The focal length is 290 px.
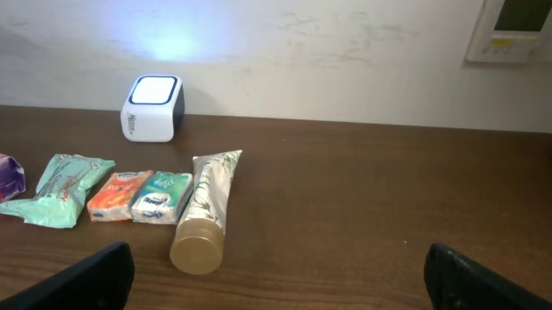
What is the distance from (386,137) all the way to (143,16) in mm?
525

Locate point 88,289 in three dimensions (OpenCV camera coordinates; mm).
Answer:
(-49, 35, 75)

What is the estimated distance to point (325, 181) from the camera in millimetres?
432

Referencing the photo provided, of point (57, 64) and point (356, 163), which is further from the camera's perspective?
point (57, 64)

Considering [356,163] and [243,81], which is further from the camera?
[243,81]

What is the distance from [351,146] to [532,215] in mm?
269

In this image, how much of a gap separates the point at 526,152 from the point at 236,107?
1.864 ft

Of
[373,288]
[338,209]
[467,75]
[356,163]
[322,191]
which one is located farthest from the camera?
[467,75]

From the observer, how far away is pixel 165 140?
20.30 inches

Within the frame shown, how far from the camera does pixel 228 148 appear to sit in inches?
20.02

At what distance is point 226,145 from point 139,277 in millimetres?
278

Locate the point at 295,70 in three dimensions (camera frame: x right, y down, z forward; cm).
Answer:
(4.0, -16.9, 58.0)

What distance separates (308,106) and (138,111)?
32.8cm

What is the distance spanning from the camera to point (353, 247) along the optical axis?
32.3 cm

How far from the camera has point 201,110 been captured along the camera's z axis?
634 millimetres

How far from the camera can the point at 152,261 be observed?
0.973 feet

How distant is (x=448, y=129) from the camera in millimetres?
610

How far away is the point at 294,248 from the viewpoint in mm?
320

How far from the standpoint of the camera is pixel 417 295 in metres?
0.274

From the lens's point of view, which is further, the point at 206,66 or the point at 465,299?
the point at 206,66

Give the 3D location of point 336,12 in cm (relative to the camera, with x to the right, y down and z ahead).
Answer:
(11.1, -26.0, 52.3)

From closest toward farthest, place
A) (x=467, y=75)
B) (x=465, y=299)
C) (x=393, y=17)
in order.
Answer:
1. (x=465, y=299)
2. (x=393, y=17)
3. (x=467, y=75)
